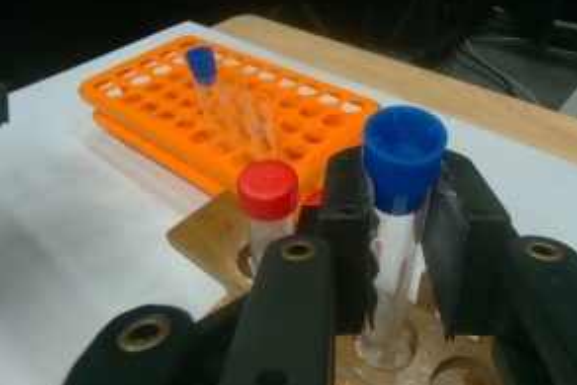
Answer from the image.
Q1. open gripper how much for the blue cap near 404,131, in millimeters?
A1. 12 millimeters

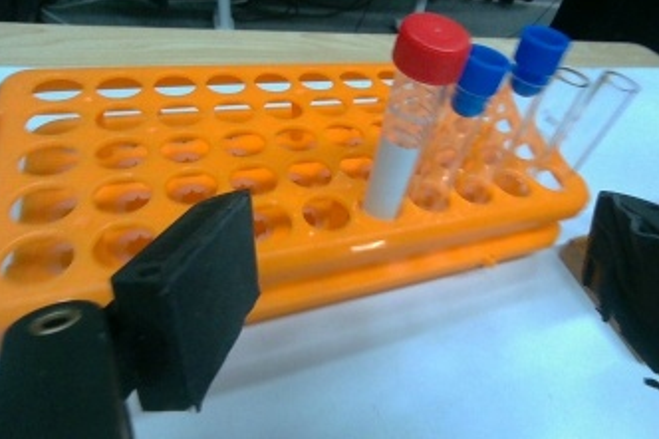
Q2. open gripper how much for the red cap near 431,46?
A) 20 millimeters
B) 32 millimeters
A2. A

